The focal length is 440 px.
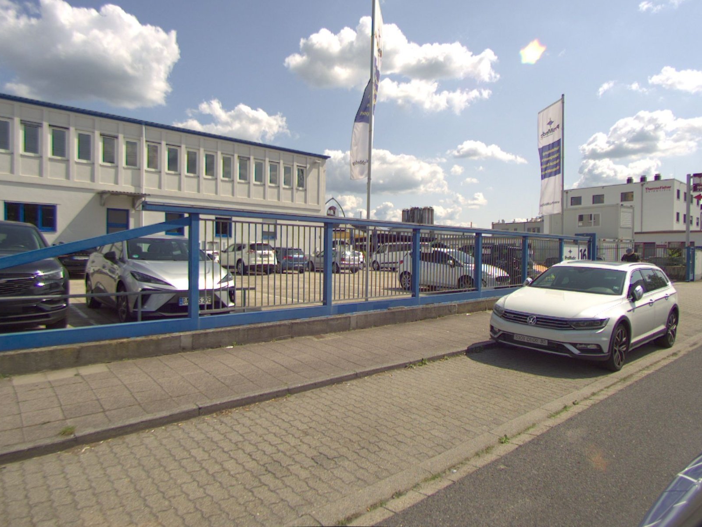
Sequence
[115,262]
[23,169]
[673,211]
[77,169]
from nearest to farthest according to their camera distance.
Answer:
[115,262] < [23,169] < [77,169] < [673,211]

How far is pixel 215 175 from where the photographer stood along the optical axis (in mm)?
25496

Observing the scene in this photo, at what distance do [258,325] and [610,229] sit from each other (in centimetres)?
3668

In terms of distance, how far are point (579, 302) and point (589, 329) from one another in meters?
0.41

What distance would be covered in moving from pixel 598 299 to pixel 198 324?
5.81 metres

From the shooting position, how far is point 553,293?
6.81 metres

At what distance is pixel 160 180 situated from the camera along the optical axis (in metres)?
23.4

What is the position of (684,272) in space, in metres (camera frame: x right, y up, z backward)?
(21.45, -0.52, -28.55)

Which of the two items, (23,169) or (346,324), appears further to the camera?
(23,169)

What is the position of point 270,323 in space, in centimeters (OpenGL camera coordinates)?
(-125, -89, -670)

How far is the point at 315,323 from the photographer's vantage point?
7.32 meters

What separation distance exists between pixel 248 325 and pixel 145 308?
156 cm

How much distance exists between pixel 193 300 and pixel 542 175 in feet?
50.7

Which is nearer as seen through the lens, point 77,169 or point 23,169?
point 23,169

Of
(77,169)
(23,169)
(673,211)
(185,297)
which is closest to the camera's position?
(185,297)

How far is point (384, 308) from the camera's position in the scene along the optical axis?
887 cm

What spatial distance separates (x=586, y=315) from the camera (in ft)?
19.9

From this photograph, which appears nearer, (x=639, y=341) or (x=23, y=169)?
(x=639, y=341)

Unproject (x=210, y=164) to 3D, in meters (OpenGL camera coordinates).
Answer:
(-9.42, 6.42, -28.94)

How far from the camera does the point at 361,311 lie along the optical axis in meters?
8.11

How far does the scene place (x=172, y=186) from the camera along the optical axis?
78.2ft

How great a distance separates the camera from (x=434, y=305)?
9421 millimetres

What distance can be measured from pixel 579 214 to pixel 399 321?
1370 inches
